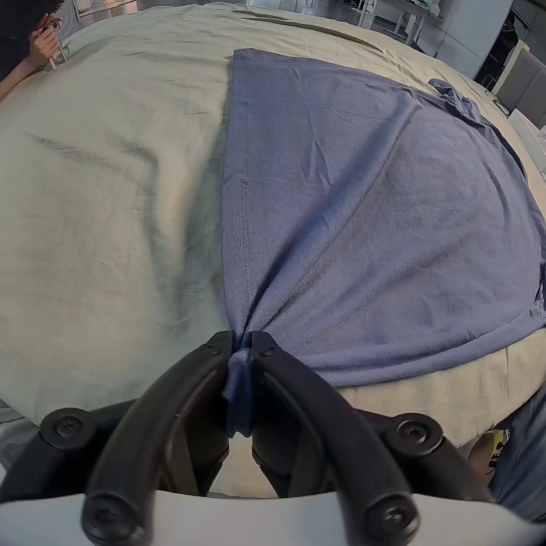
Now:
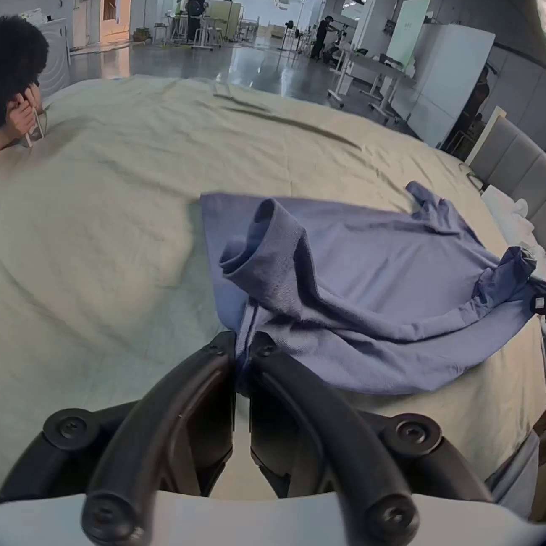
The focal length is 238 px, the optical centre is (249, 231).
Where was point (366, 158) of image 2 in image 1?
[387, 57]
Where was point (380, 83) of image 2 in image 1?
[405, 22]
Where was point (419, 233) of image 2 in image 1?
[443, 111]
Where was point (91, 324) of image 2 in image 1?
[116, 149]
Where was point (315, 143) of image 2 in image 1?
[336, 41]
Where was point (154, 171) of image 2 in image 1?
[181, 53]
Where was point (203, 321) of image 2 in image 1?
[233, 135]
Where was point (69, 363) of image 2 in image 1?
[87, 185]
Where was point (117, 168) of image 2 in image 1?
[145, 56]
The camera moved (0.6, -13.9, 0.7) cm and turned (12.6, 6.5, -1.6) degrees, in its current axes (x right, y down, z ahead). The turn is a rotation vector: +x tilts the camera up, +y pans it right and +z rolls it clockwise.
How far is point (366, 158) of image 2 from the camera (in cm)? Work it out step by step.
Same point in image 1: (387, 57)
Lens distortion: too large to triangulate
Depth by eye ~ 56.3 cm
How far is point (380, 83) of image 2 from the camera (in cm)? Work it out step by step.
Same point in image 1: (405, 22)
Lens distortion: too large to triangulate
Depth by eye ~ 365.9 cm
